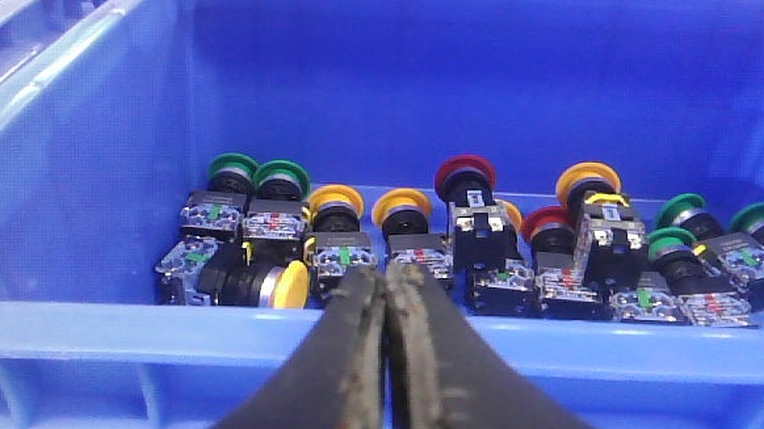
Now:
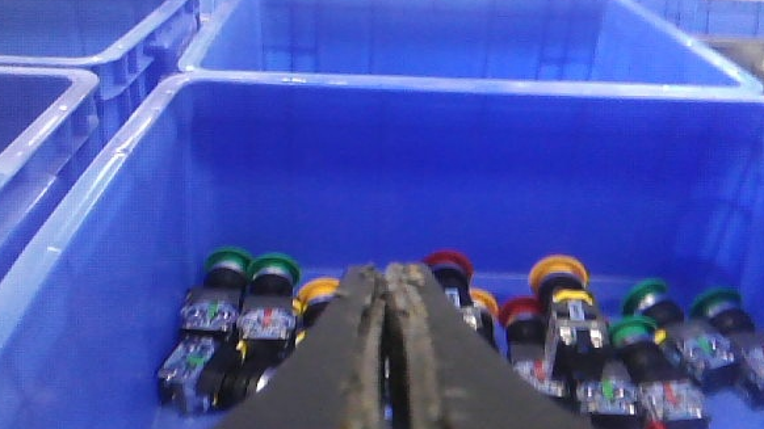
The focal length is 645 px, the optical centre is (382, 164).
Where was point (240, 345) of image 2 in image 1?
[246, 245]
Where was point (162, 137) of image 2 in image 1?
[160, 14]
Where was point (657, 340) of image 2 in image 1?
[695, 252]
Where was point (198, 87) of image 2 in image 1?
out of view
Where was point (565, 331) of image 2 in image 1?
[599, 232]
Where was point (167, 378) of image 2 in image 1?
[165, 273]
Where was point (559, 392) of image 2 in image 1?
[591, 299]
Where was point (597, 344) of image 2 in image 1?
[635, 245]
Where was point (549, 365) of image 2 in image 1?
[579, 272]
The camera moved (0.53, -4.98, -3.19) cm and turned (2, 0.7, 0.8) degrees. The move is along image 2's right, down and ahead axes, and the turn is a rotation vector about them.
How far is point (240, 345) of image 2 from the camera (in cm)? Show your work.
Match in image 1: (246, 245)
Lens distortion: small
With the camera's turn undone = (246, 245) rotated by (-2, -0.7, -0.8) degrees = (238, 270)
Disparity in y = 270 - 345 = -75 px
Pixels from centre = 270 - 164 = 106 px
Depth = (focal length * move down - pixels from centre * move ahead) / disparity = (645 * (-4.98) - 106 * (-3.19)) / (-75) = (-3212.1 - (-338.14)) / (-75) = -2873.96 / (-75) = 38.3 cm
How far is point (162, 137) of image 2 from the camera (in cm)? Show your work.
Match in image 1: (160, 14)
Lens distortion: small
With the camera's turn undone = (160, 14) rotated by (-2, -0.7, -0.8) degrees = (151, 40)
Disparity in y = 40 - 137 = -97 px
Pixels from centre = 40 - 164 = -124 px
Depth = (focal length * move down - pixels from centre * move ahead) / disparity = (645 * (-4.98) - (-124) * (-3.19)) / (-97) = (-3212.1 - 395.56) / (-97) = -3607.66 / (-97) = 37.2 cm
